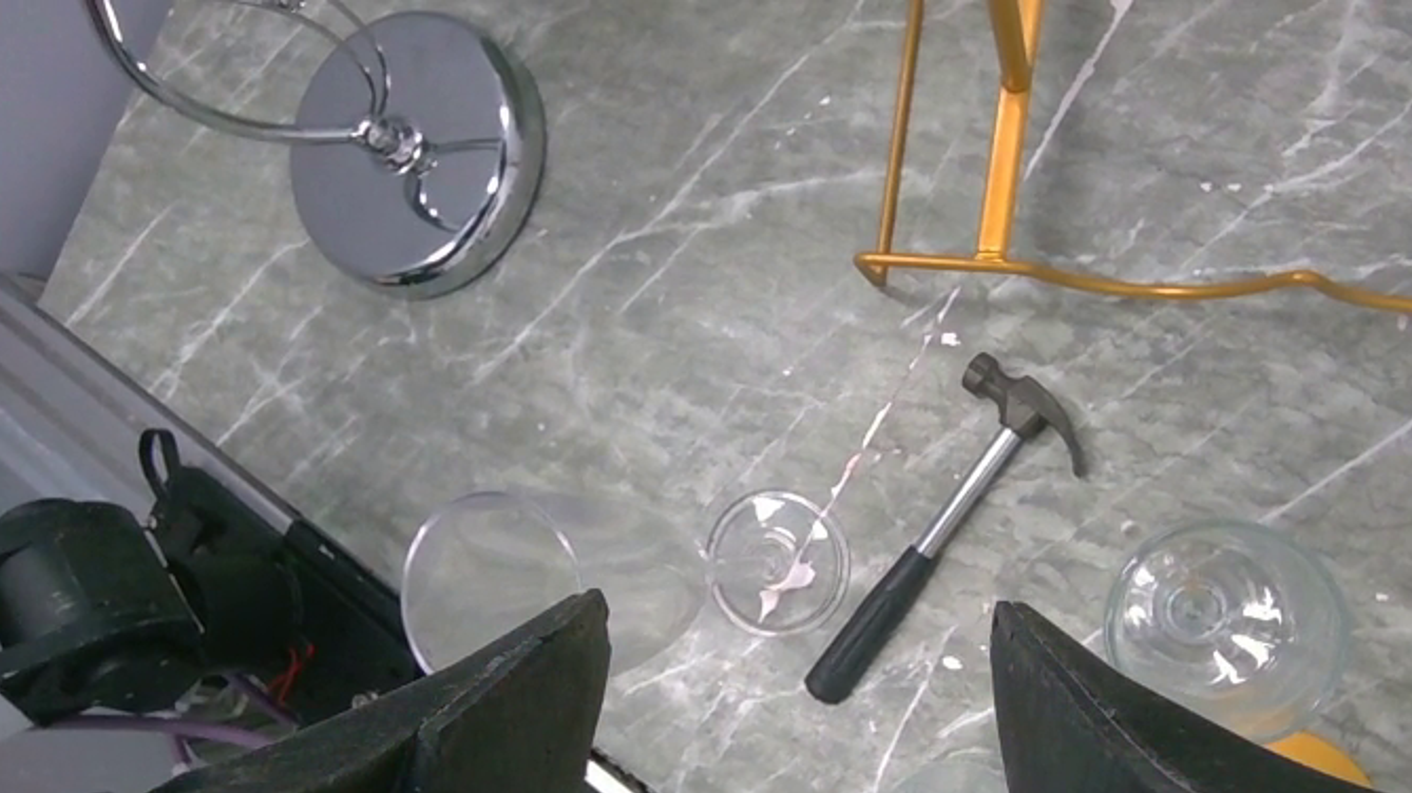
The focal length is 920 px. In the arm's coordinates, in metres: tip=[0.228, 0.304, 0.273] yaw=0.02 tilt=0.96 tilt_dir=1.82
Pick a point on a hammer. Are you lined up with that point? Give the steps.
Hammer: at (1026, 401)
Going straight down, the gripper lands at: (1003, 573)
Offset right in the image: about 0.011 m
Offset up in the image: about 0.072 m
Image right, in the arm's axes = (cos(yaw), sin(yaw)) = (cos(0.02), sin(0.02)) = (1.000, 0.020)
Image up, in the arm's axes = (-sin(yaw), cos(yaw)) = (-0.020, 1.000)
Move = offset right * image right + offset up * image up = 0.011 * (1.000, 0.020) + 0.072 * (-0.020, 1.000) = (0.010, 0.072) m
Goal = tip + move = (0.228, 0.304) + (0.010, 0.072) = (0.238, 0.376) m
Distance to move = sqrt(0.010^2 + 0.072^2) = 0.073 m
Lined up (within 0.02 m)? 0.073 >= 0.02, so no
